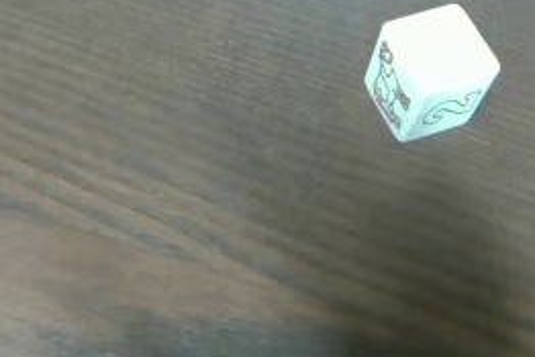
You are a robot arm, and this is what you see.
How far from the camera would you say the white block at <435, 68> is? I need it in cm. 21 cm
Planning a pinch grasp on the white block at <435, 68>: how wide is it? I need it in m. 0.04 m
